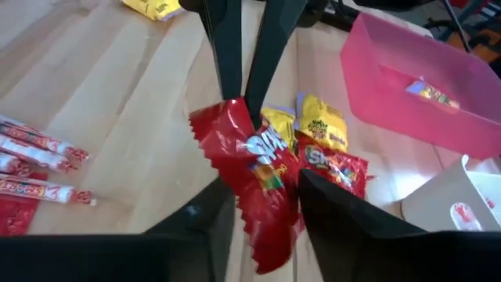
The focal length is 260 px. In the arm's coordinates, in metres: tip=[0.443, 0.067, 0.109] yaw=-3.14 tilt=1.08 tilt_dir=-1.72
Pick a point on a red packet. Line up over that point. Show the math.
Red packet: pixel (254, 161)
Spot straight below the gripper: (273, 183)
Offset right in the image ~ -0.015 m
Offset up in the image ~ -0.006 m (measured parallel to the ground, though from here the point appears above the landing spot)
Image right, in the arm's axes = (cos(yaw), sin(yaw)) = (cos(-3.14), sin(-3.14)) = (-1.000, -0.002)
Image up, in the arm's axes = (-sin(yaw), cos(yaw)) = (0.002, -1.000)
Move = offset right * image right + offset up * image up = -0.015 * (-1.000, -0.002) + (-0.006) * (0.002, -1.000) = (0.015, 0.006) m
Goal = tip + move = (0.443, 0.067) + (0.015, 0.006) = (0.458, 0.073) m
Distance to move = sqrt(0.015**2 + 0.006**2) = 0.016 m
Lined up before moving (within 0.02 m)? 0.016 < 0.02, so yes
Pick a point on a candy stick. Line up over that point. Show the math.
Candy stick: pixel (25, 187)
Spot straight below the gripper: (273, 183)
Offset right in the image ~ -0.139 m
Offset up in the image ~ 0.027 m
Image right, in the arm's axes = (cos(yaw), sin(yaw)) = (cos(-3.14), sin(-3.14)) = (-1.000, -0.002)
Image up, in the arm's axes = (-sin(yaw), cos(yaw)) = (0.002, -1.000)
Move = offset right * image right + offset up * image up = -0.139 * (-1.000, -0.002) + 0.027 * (0.002, -1.000) = (0.139, -0.027) m
Goal = tip + move = (0.443, 0.067) + (0.139, -0.027) = (0.582, 0.040) m
Distance to move = sqrt(0.139**2 + (-0.027)**2) = 0.142 m
Lined up before moving (within 0.02 m)? 0.142 >= 0.02, so no
